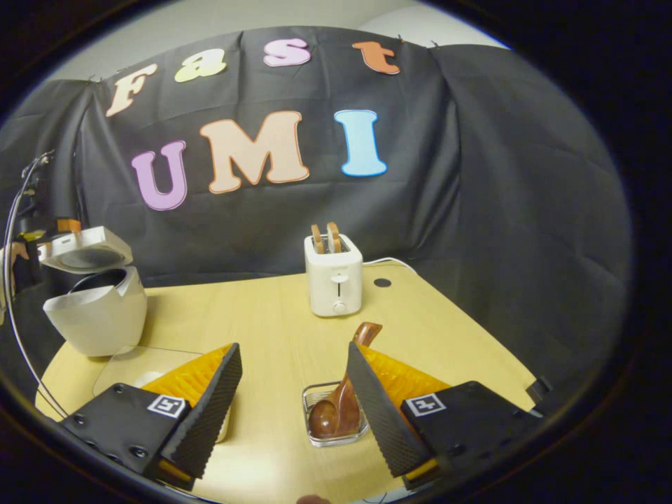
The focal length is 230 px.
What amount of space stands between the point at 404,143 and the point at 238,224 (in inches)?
28.03

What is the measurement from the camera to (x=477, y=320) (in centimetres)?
74.6

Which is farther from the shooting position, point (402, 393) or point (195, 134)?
point (195, 134)

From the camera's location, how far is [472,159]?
0.706 metres

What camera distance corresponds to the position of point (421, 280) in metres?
0.661

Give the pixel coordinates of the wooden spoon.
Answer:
[340,406]

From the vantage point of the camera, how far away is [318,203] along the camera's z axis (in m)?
0.781

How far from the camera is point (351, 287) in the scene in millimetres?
488

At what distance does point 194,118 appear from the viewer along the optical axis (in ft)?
1.770

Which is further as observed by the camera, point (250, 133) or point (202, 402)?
point (250, 133)

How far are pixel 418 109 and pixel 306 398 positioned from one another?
3.572 ft

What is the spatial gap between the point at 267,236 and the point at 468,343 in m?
0.731

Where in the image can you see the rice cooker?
[95, 311]

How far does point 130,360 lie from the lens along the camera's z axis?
28.0cm

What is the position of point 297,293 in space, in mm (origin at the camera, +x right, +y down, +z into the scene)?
(-107, 133, 617)

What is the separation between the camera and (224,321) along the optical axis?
1.576ft

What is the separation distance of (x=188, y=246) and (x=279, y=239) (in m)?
0.349

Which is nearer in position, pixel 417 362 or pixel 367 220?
pixel 417 362

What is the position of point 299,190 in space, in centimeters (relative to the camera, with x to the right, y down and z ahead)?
(-12.2, -24.3, 75.3)
